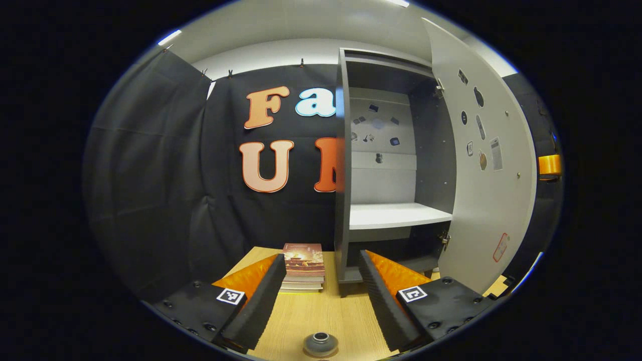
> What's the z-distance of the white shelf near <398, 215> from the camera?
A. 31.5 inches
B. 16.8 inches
B
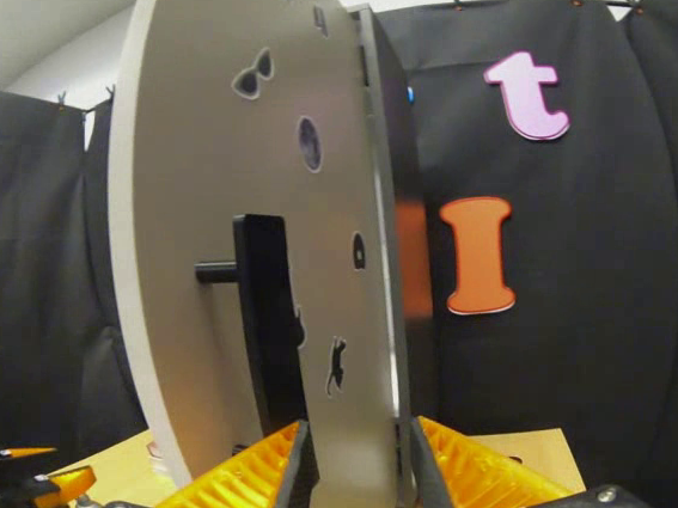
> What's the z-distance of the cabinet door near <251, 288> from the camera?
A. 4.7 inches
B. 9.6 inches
A
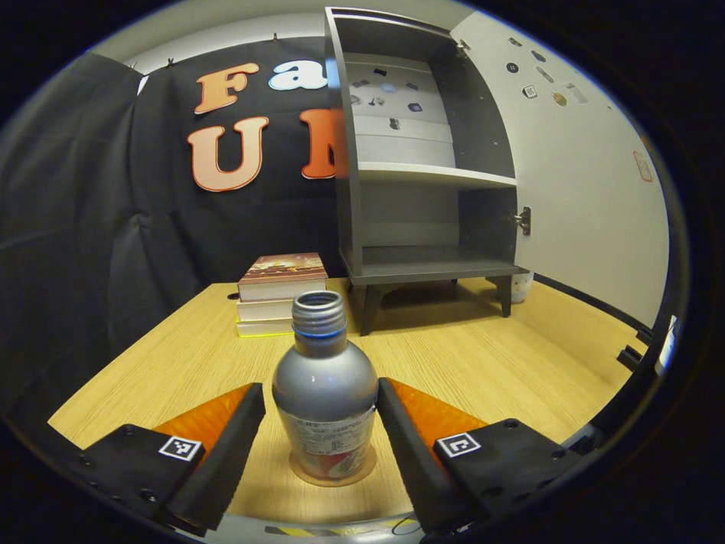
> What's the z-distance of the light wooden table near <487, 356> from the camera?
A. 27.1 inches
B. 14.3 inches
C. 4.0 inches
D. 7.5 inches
B
